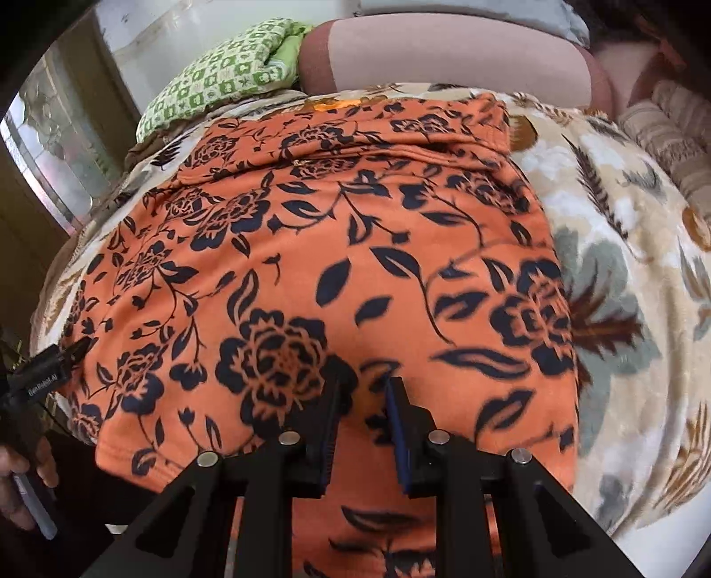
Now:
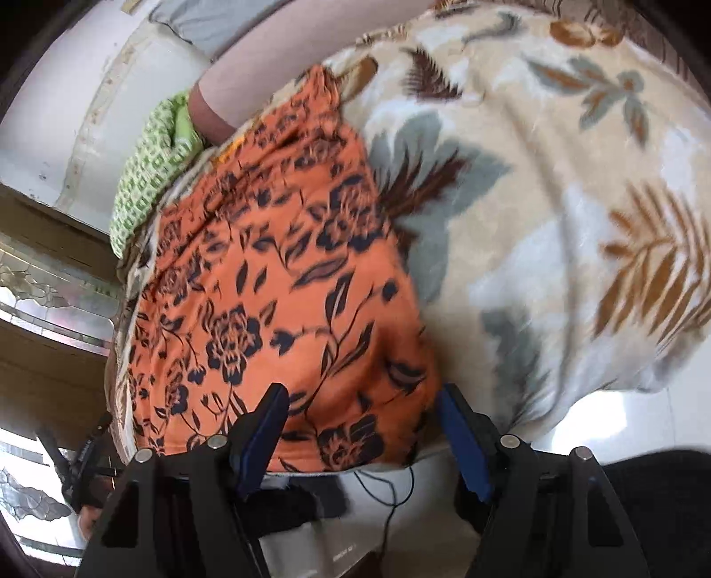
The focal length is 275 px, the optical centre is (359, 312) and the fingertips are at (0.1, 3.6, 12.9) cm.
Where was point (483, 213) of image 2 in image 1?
[639, 389]
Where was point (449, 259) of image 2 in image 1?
[605, 418]
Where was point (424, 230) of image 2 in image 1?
[594, 376]
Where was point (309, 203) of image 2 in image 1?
[488, 254]
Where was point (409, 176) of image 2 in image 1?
[592, 303]
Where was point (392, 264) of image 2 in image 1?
[574, 408]
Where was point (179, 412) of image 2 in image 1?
[136, 411]
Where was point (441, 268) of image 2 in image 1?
[598, 425]
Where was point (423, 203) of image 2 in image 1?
[597, 343]
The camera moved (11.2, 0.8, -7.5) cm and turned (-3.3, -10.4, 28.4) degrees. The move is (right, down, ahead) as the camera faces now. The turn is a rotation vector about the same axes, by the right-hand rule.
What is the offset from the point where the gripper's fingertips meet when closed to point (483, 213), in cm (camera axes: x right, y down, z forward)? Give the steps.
Same point in image 1: (639, 389)
Lens distortion: too large to triangulate
Depth by eye ≈ 13.6 cm
Right of the camera ≈ 7.0 cm
Down from the camera ≈ -5.6 cm
From the fingertips = (right, down, depth) - fingertips = (7.0, -5.6, 13.6) - (0.1, 3.6, 12.9) = (6.9, -9.2, 0.7) cm
If I closed now, would that point be between the fingertips? no
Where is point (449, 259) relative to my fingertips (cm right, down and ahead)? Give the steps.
Same point in image 1: (605, 418)
Lens distortion: too large to triangulate
Depth by eye ≈ 14.4 cm
Right of the camera ≈ 5.0 cm
Down from the camera ≈ -2.9 cm
From the fingertips = (right, down, depth) - fingertips = (5.0, -2.9, 14.4) - (0.1, 3.6, 12.9) = (4.9, -6.5, 1.5) cm
If I closed now, would that point be between the fingertips? no
